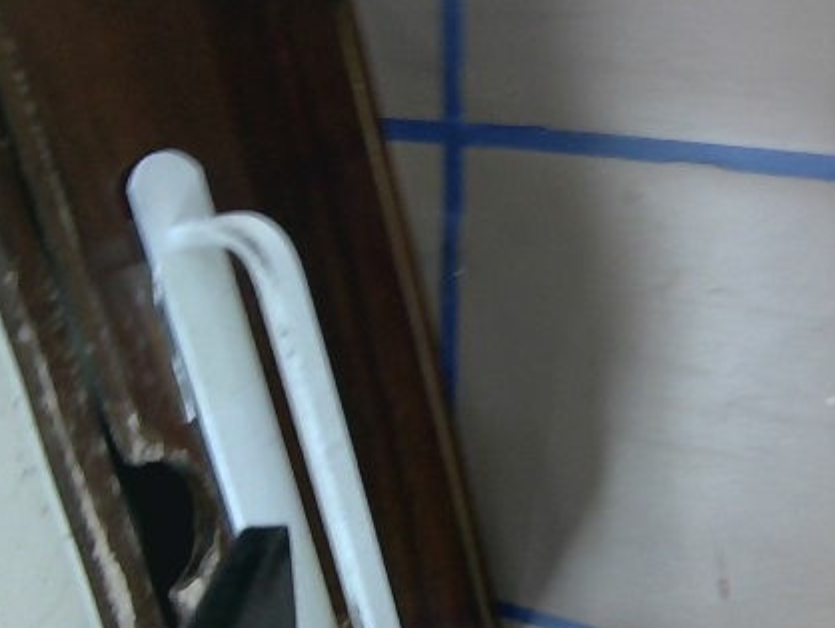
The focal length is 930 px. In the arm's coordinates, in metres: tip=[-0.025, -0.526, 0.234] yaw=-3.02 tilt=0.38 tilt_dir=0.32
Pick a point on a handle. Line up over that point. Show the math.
Handle: at (278, 441)
Spot straight below the gripper: (764, 256)
Offset right in the picture ~ -0.128 m
Offset up in the picture ~ -0.037 m
Picture right, in the arm's axes = (cos(yaw), sin(yaw)) = (cos(-3.02), sin(-3.02)) = (-0.993, -0.121)
Picture up, in the arm's axes = (-sin(yaw), cos(yaw)) = (0.121, -0.993)
Move = offset right * picture right + offset up * picture up = -0.128 * (-0.993, -0.121) + (-0.037) * (0.121, -0.993) = (0.123, 0.052) m
Target = tip + move = (-0.025, -0.526) + (0.123, 0.052) = (0.098, -0.474) m
Distance to move = sqrt(0.123**2 + 0.052**2) = 0.134 m
Already lined up (within 0.02 m)? 0.134 >= 0.02, so no
